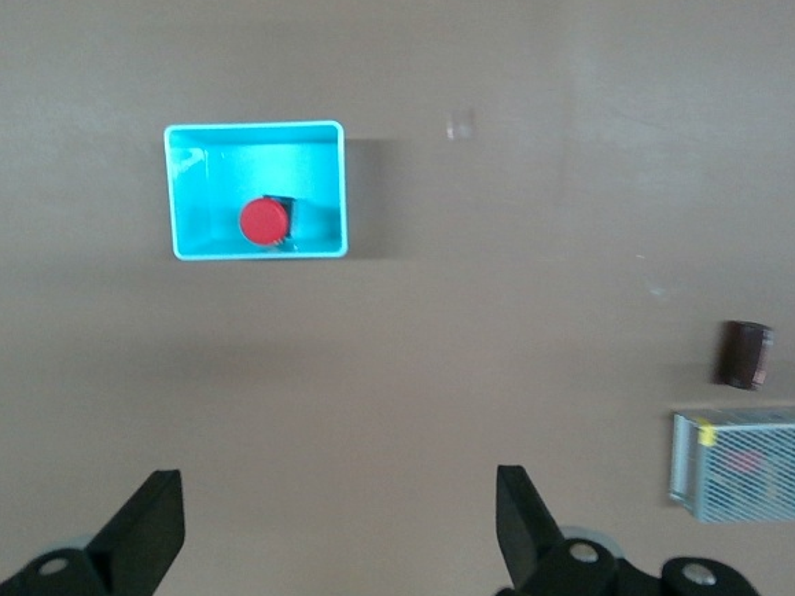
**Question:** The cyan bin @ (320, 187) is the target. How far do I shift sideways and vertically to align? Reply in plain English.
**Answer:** Shift it 0.043 metres left and 0.118 metres up.

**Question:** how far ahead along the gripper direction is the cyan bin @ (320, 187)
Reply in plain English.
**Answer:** 0.348 metres ahead.

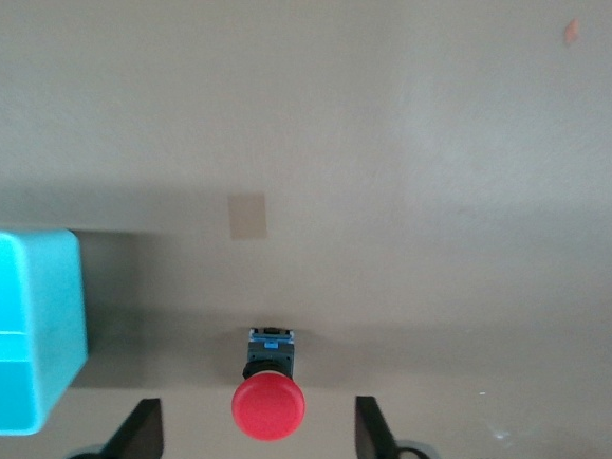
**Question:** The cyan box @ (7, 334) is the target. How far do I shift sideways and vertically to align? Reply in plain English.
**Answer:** Shift it 0.178 metres left and 0.001 metres up.

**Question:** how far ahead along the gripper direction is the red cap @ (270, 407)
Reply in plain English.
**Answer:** 0.043 metres ahead.

